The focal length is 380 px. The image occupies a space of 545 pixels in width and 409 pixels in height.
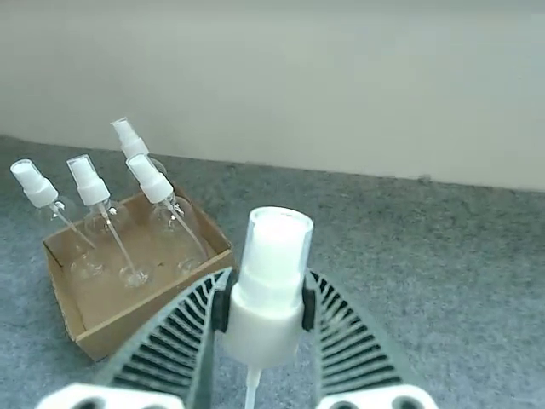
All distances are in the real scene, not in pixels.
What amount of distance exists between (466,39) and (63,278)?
0.463 meters

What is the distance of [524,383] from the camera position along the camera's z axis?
28.9 centimetres

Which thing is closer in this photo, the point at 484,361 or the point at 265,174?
the point at 484,361

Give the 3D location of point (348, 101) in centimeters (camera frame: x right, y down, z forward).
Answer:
(7.4, -11.6, 43.1)

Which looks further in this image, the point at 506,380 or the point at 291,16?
the point at 291,16

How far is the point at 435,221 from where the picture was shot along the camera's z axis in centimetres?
42.1

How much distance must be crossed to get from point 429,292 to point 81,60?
50.2 centimetres

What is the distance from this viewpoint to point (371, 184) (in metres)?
0.478

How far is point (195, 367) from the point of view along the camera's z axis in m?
0.086

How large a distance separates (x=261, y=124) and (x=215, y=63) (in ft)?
0.293

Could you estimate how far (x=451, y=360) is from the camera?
0.307m

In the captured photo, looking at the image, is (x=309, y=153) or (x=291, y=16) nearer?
(x=291, y=16)

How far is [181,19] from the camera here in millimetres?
423

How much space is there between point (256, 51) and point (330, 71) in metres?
0.084

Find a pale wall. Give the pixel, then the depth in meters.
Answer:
(358, 77), 0.409 meters

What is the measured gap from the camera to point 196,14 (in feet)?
1.359

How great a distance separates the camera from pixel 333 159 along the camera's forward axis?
0.490 meters

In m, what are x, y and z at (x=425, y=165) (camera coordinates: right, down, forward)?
(0.170, -0.047, 0.458)
